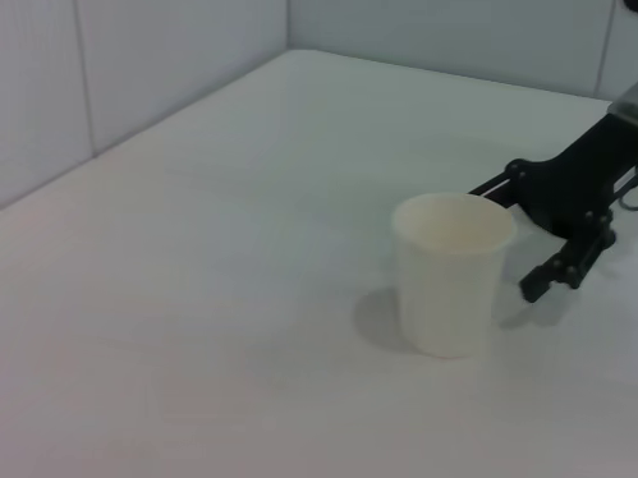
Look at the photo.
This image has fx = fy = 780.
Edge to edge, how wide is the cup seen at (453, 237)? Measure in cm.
6 cm
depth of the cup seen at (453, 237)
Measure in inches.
19 in
